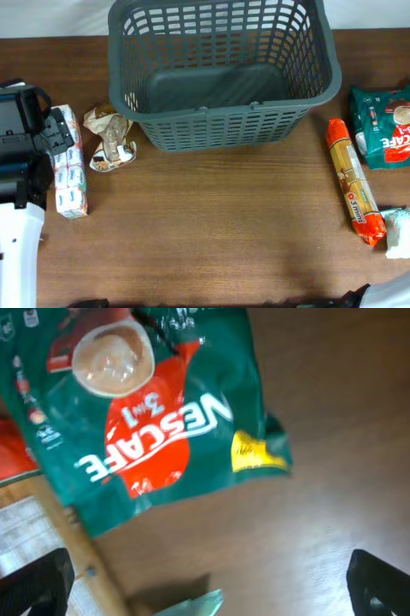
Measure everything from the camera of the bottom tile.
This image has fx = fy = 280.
Need the farther of the spot at [223, 335] and the spot at [342, 385] from the camera. It's the spot at [342, 385].
nearer the camera? the spot at [22, 478] or the spot at [95, 366] The spot at [95, 366] is nearer the lens.
Give me the range from the camera to the spot at [240, 410]. A rough figure will do. Looks like 21 centimetres.
Tell me the distance from the viewpoint to the green coffee bag near [136, 410]. A rough figure will do. It's about 20 centimetres away.
